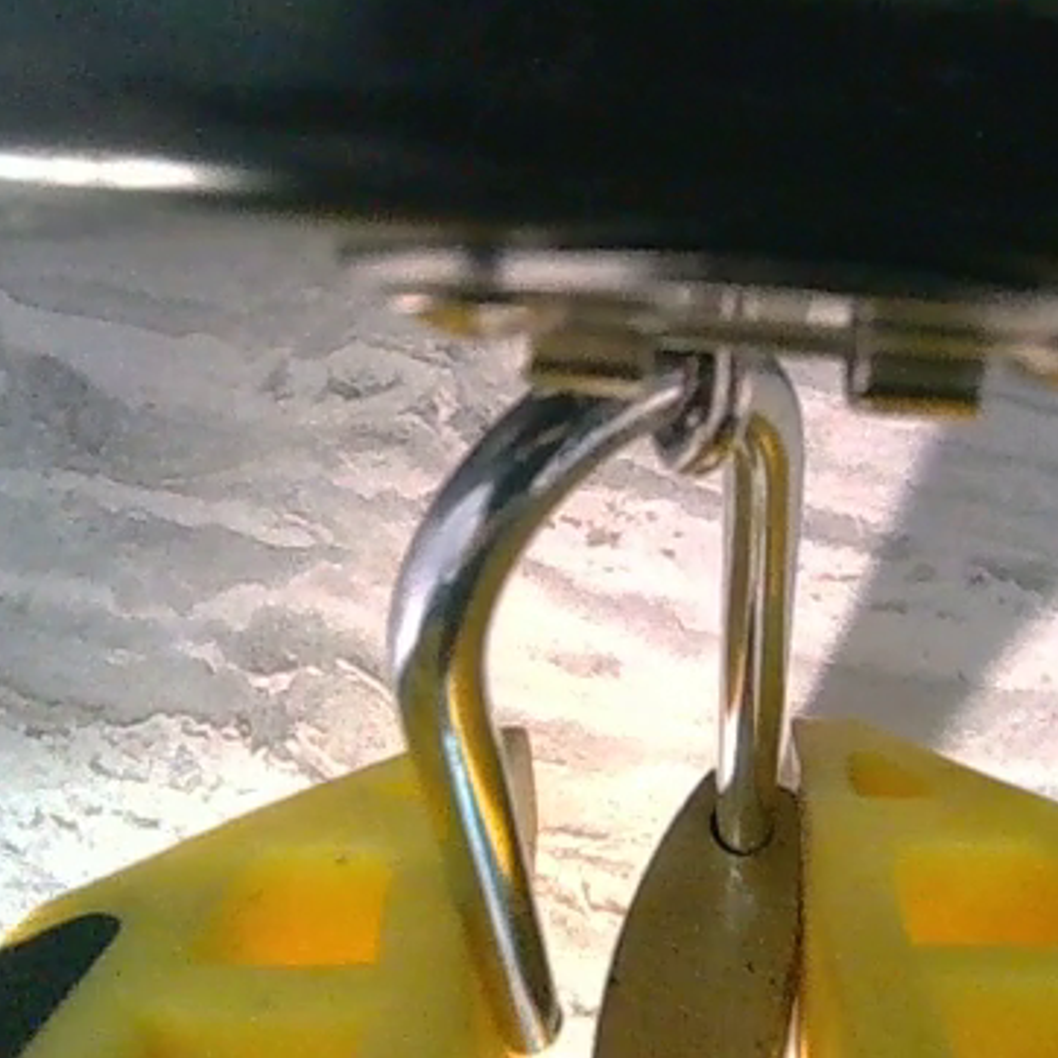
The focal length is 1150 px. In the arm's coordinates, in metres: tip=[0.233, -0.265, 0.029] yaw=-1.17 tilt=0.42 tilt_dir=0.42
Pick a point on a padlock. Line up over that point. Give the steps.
Padlock: pixel (708, 948)
Spot straight below the gripper: (644, 795)
Offset right in the picture ≈ 0.004 m
Offset up in the picture ≈ -0.005 m
Picture right, in the arm's axes = (cos(yaw), sin(yaw)) = (cos(-1.17), sin(-1.17)) = (0.390, -0.921)
Picture up, in the arm's axes = (-sin(yaw), cos(yaw)) = (0.921, 0.390)
Move = offset right · picture right + offset up · picture up = 0.004 · (0.390, -0.921) + (-0.005) · (0.921, 0.390) = (-0.003, -0.006) m
Goal = tip + move = (0.233, -0.265) + (-0.003, -0.006) = (0.230, -0.271) m
Distance to move = √((-0.003)² + (-0.006)²) = 0.007 m
Already lined up (within 0.02 m)? 0.007 < 0.02, so yes
